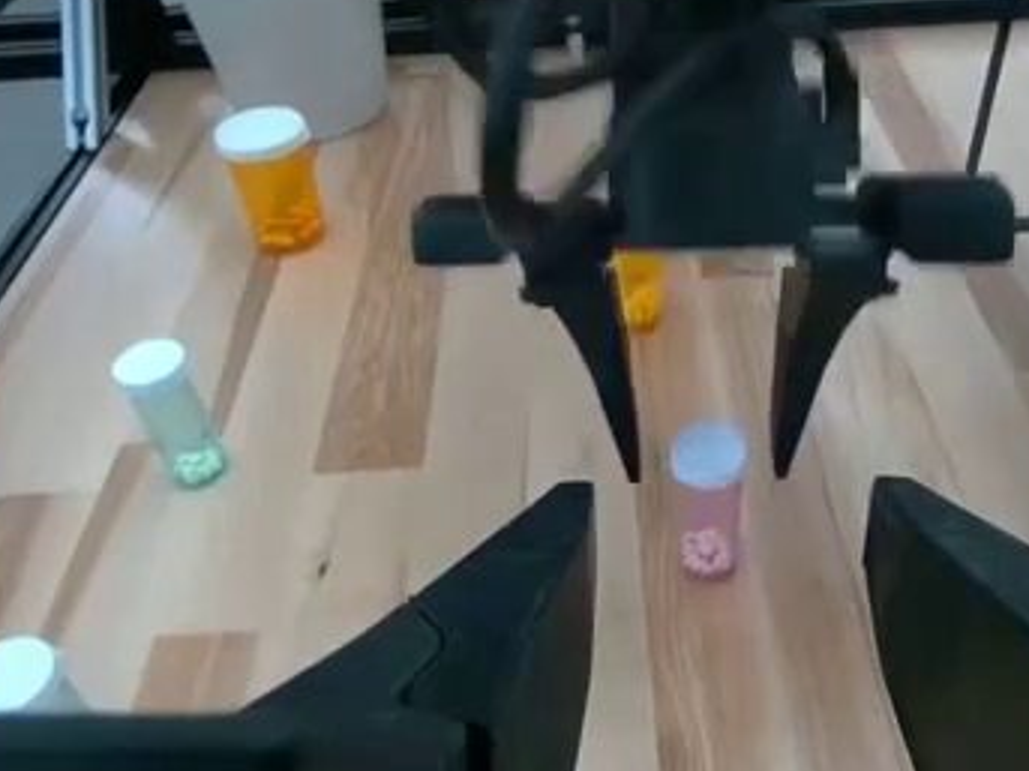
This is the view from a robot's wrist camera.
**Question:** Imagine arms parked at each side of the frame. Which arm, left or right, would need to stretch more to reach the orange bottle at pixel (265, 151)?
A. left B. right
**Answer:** B

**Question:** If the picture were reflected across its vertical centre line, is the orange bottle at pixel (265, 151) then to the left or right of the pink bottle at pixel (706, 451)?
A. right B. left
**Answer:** A

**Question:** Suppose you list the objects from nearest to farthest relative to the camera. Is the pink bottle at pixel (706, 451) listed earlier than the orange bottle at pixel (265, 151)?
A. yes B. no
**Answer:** A

